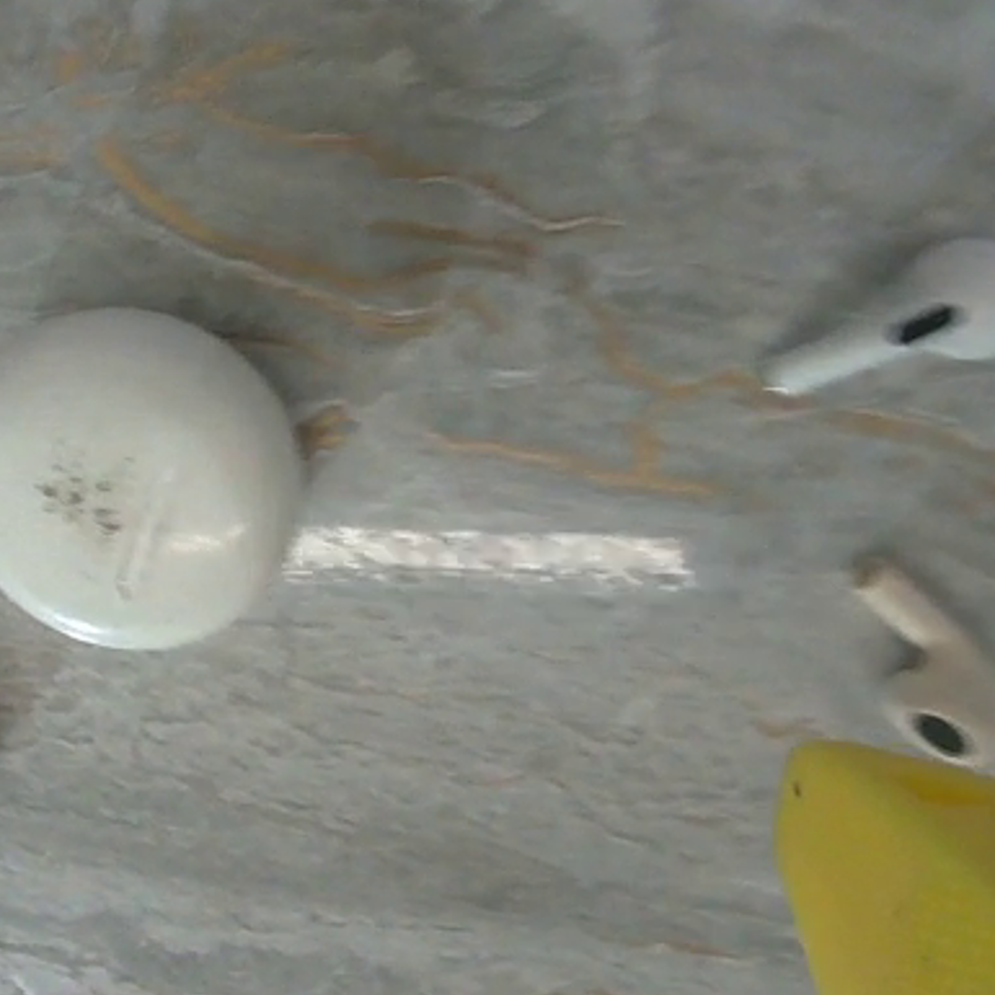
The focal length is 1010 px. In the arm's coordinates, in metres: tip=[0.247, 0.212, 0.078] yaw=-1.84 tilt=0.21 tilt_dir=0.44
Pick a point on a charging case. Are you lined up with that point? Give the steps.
Charging case: pixel (125, 476)
Spot straight below the gripper: (424, 532)
Gap right in the picture ≈ -0.037 m
Gap up in the picture ≈ 0.016 m
Picture right, in the arm's axes = (cos(yaw), sin(yaw)) = (cos(-1.84), sin(-1.84)) = (-0.266, -0.964)
Picture up, in the arm's axes = (-sin(yaw), cos(yaw)) = (0.964, -0.266)
Move = gap right × picture right + gap up × picture up = -0.037 × (-0.266, -0.964) + 0.016 × (0.964, -0.266) = (0.025, 0.031) m
Goal = tip + move = (0.247, 0.212) + (0.025, 0.031) = (0.272, 0.243) m
Distance to move = √(0.025² + 0.031²) = 0.040 m
Lined up (within 0.02 m)? 0.040 ≥ 0.02, so no
